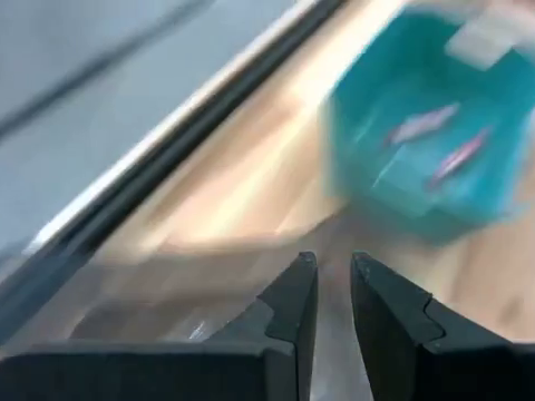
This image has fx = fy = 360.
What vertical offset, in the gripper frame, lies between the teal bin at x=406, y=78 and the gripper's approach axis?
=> up 5.0 cm
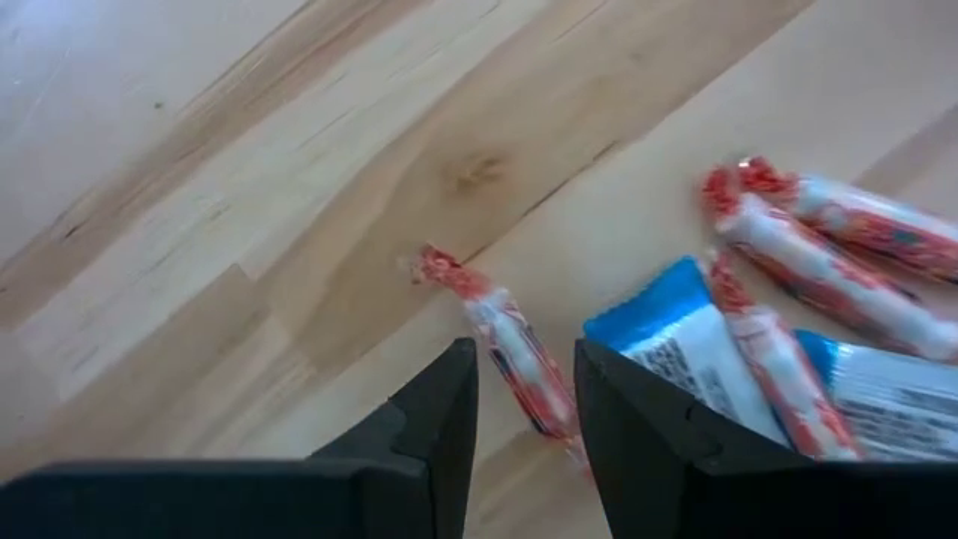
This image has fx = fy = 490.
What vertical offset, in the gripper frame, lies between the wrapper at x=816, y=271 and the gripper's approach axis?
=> up 1.6 cm
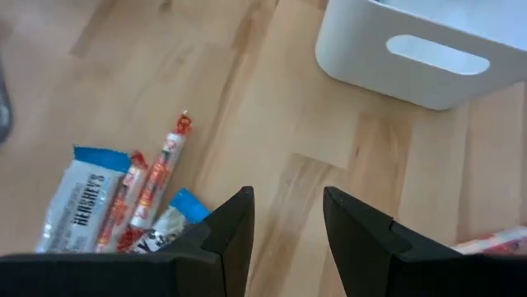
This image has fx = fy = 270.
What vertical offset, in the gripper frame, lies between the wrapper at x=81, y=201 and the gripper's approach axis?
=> down 2.6 cm
